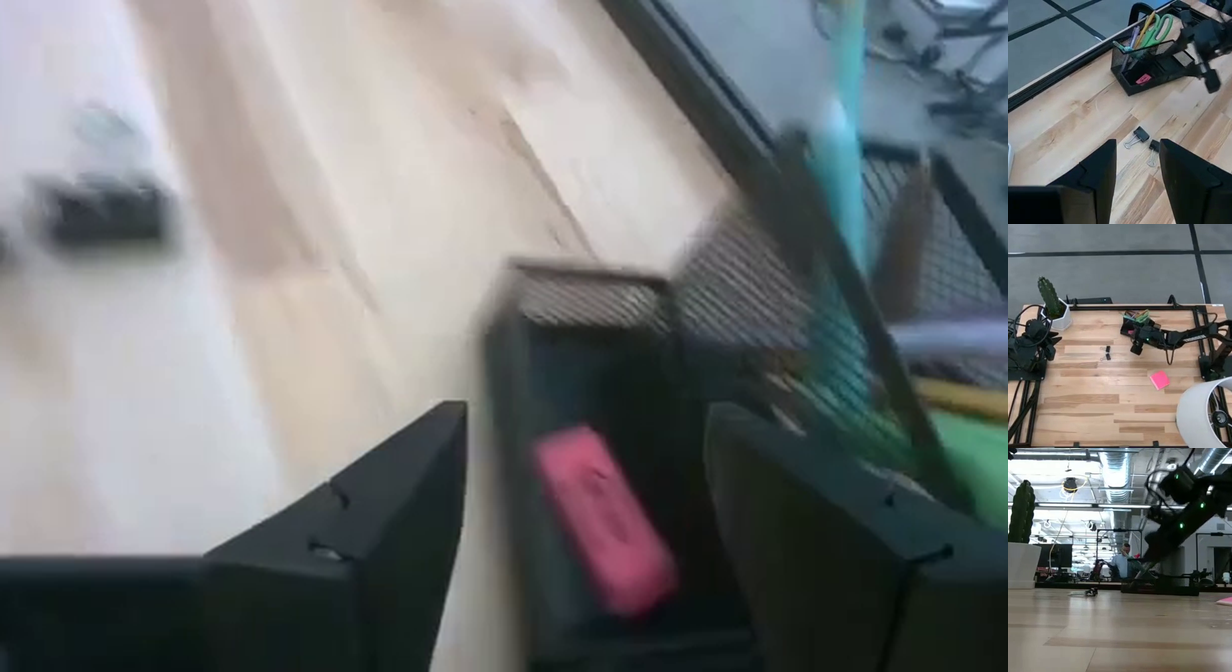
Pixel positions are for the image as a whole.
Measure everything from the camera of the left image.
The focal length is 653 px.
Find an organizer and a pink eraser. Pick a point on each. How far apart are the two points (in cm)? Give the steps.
Organizer: pixel (727, 330), depth ≈ 18.7 cm
Pink eraser: pixel (594, 523), depth ≈ 18.3 cm
Difference across the image ≈ 6.7 cm
Depth difference = 18.7 - 18.3 = 0.4 cm
Distance = sqrt(difference across the image^2 + depth difference^2) = sqrt(6.7^2 + 0.4^2) = 6.7 cm
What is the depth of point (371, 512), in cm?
6.7
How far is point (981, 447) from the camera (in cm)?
12.6
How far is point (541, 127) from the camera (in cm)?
27.0
